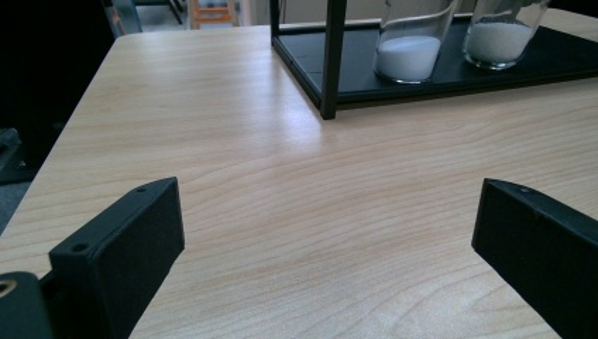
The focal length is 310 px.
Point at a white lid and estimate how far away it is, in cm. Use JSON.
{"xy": [505, 27], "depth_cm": 28.6}
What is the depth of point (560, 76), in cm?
31.9
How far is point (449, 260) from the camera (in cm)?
15.1
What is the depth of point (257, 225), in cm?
16.7
